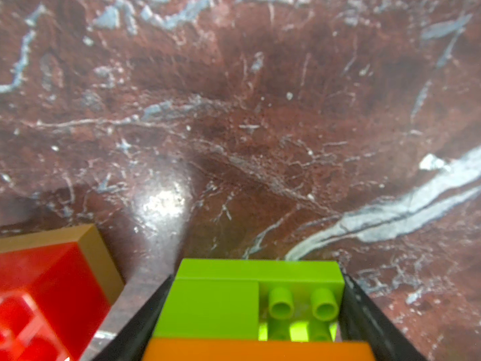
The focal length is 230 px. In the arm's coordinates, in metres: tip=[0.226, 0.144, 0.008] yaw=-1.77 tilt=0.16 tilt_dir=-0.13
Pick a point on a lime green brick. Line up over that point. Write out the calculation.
Lime green brick: at (215, 301)
Where the gripper would land: (258, 285)
Gap right in the picture ≈ -0.014 m
Gap up in the picture ≈ 0.010 m (as if seen from straight overhead; perspective puts the point's pixel below the landing spot)
Picture right, in the arm's axes = (cos(yaw), sin(yaw)) = (cos(-1.77), sin(-1.77)) = (-0.198, -0.980)
Picture up, in the arm's axes = (-sin(yaw), cos(yaw)) = (0.980, -0.198)
Move = gap right · picture right + gap up · picture up = -0.014 · (-0.198, -0.980) + 0.010 · (0.980, -0.198) = (0.013, 0.012) m
Target = tip + move = (0.226, 0.144) + (0.013, 0.012) = (0.239, 0.156) m
Distance to move = √(0.013² + 0.012²) = 0.018 m
Lined up to begin with (within 0.02 m)? 0.018 < 0.02, so yes
